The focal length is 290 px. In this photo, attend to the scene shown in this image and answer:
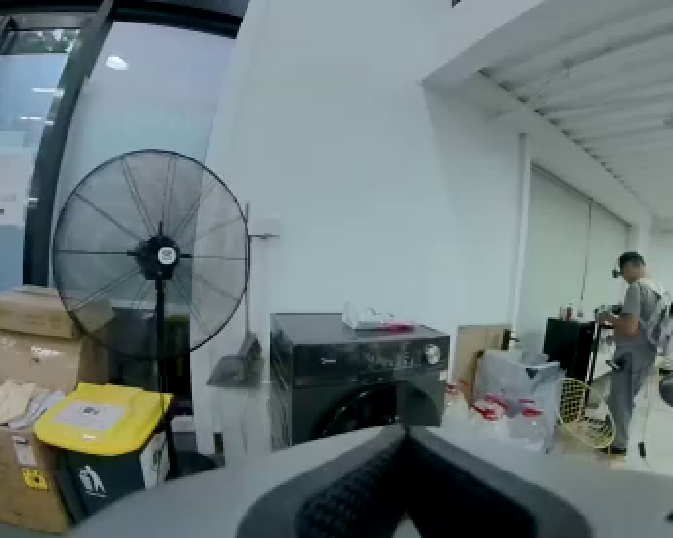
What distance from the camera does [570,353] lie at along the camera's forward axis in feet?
6.963

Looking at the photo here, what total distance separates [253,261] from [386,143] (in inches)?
42.30

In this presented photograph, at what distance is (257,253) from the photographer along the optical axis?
5.116ft

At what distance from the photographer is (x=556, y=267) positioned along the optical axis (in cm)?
276.3

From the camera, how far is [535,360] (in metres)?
1.949

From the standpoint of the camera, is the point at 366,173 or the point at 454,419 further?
the point at 366,173

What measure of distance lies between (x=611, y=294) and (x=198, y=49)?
587.3cm

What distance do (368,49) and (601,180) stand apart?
3.507 m

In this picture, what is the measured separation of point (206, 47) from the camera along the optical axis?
1691 mm

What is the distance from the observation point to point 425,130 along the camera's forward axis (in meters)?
1.885

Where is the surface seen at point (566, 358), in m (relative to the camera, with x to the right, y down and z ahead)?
(2.110, 0.847, 2.147)

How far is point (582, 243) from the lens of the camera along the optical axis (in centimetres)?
300.7

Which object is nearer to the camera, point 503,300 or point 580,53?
point 580,53

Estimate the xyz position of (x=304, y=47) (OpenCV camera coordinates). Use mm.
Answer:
(-242, -1310, 1575)

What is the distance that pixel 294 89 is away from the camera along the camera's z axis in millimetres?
1576

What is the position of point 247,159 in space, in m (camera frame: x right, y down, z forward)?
(-0.473, -0.566, 1.519)

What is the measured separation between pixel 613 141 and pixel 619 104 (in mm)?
774

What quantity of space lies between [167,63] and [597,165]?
444.0cm

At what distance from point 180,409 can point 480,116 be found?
3.024 metres

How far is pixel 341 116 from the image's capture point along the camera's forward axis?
1677 mm

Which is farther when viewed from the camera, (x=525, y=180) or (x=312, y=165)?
(x=525, y=180)
